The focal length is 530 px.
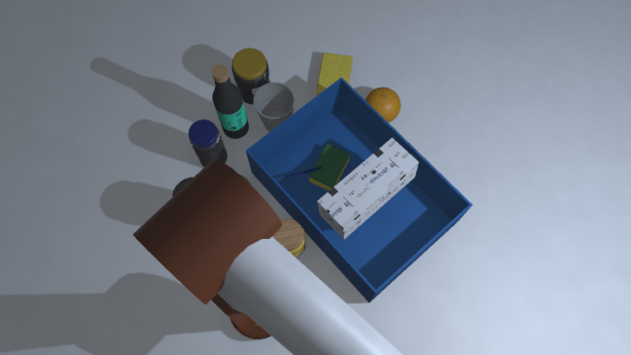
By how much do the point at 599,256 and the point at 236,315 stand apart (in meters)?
0.778

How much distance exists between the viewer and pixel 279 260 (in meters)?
0.456

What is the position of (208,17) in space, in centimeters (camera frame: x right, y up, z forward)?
(-26.6, 39.7, 133.6)

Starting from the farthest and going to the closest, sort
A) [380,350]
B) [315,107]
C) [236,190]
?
[315,107] > [380,350] > [236,190]

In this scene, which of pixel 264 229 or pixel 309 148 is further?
pixel 309 148

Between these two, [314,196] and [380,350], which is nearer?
[380,350]

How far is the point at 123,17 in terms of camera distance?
1.335 meters

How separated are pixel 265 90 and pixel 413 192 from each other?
15.47 inches

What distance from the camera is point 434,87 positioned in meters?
1.268

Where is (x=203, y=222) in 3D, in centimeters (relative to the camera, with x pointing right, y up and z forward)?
(-9.0, -3.6, 42.6)

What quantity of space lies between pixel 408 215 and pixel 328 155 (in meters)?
0.217

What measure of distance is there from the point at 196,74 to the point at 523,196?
0.799 m

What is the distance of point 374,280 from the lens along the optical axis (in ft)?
3.595

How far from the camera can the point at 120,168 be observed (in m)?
1.187

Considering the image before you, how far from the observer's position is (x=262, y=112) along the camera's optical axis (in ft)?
3.940

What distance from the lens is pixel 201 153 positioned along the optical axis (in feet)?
3.619

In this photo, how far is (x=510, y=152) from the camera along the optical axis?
3.959ft

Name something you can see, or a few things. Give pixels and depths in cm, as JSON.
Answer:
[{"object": "jar", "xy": [250, 73], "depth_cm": 113.9}, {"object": "bottle", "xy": [229, 104], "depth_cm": 107.8}, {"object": "sponge", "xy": [333, 70], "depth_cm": 124.4}]
